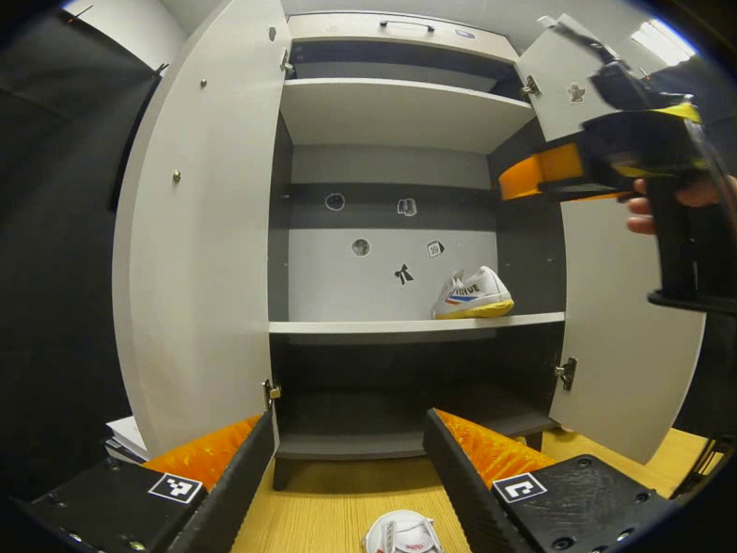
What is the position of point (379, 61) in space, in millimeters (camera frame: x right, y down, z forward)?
(30, -534, 496)

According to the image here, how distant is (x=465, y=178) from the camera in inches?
25.68

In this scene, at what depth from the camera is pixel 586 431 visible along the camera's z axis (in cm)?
28.4

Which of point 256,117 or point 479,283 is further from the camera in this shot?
point 479,283

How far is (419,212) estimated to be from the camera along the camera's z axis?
2.124ft

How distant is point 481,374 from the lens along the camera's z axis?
0.608 meters

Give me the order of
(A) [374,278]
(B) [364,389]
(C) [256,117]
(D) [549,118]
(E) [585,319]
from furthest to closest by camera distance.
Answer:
(A) [374,278], (B) [364,389], (D) [549,118], (E) [585,319], (C) [256,117]

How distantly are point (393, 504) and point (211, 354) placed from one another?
37.6cm

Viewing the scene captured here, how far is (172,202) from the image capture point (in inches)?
6.04

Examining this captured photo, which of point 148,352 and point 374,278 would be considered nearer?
point 148,352

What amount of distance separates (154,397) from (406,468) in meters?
0.467

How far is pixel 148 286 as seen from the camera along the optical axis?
131 mm

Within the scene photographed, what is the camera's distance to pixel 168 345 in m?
0.147

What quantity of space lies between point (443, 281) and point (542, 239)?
25.0 centimetres

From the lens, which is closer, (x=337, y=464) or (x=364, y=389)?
(x=337, y=464)

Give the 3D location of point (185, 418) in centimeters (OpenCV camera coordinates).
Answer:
(-11.9, 10.5, 14.8)

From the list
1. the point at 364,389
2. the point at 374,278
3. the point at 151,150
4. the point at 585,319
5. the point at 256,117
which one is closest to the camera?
the point at 151,150

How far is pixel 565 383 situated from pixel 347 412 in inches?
14.20

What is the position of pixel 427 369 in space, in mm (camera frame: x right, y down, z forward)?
(126, 221, 600)

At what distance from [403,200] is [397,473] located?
0.619m

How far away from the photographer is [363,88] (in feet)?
1.396

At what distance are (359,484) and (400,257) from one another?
1.689 feet

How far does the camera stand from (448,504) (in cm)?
31.0
